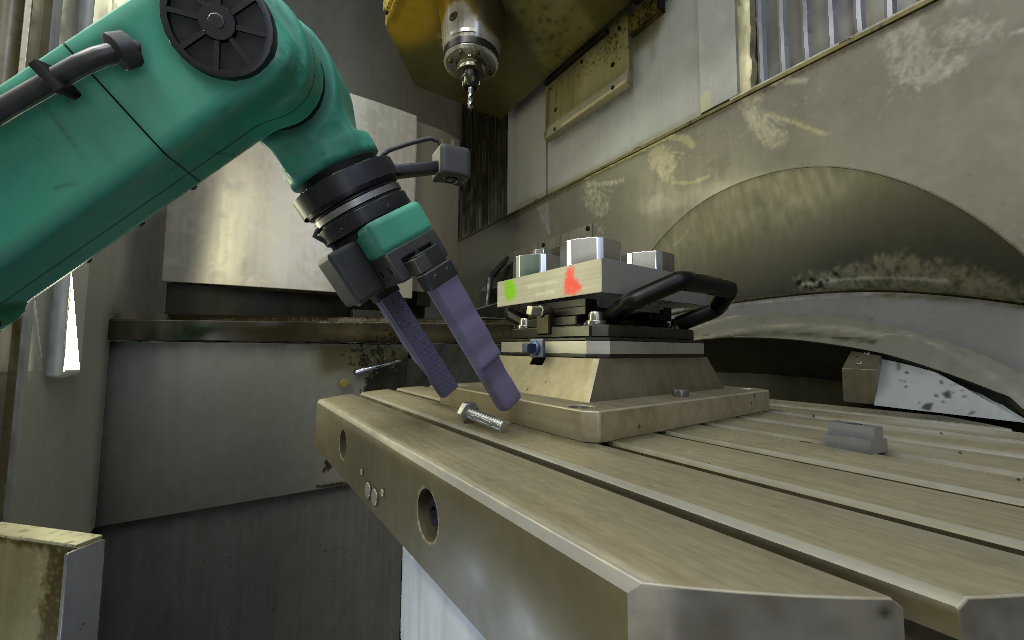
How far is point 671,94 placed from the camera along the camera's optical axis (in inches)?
31.44

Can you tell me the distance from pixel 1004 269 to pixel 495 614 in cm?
61.7

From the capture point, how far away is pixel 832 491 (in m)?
0.181

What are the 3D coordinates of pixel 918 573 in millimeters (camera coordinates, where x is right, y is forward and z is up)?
(117, 115, -73)

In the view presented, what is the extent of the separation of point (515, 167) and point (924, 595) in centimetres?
130.9

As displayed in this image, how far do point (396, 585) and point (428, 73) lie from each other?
123.5 cm

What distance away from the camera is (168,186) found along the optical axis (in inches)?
7.67

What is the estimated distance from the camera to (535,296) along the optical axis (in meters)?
0.409

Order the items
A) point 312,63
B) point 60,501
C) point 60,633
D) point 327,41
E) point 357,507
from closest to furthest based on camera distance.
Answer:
point 312,63 < point 60,633 < point 60,501 < point 357,507 < point 327,41

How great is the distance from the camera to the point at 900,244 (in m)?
0.502

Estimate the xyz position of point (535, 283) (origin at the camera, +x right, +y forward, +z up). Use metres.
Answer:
(0.024, 0.410, 0.038)

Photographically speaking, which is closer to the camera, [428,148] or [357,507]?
[357,507]

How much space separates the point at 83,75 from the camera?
153mm

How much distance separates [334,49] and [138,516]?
1511 mm

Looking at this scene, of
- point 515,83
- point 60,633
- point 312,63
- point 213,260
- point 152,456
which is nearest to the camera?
point 312,63

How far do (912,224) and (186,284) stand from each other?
1064 millimetres

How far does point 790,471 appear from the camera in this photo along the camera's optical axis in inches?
8.29

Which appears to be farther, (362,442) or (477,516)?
(362,442)

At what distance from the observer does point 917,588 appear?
0.110m

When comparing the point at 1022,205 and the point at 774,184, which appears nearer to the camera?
the point at 1022,205

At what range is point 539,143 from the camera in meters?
1.171

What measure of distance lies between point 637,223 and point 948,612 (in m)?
0.783

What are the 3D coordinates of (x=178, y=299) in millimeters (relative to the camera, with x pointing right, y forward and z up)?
(-561, 668, 35)
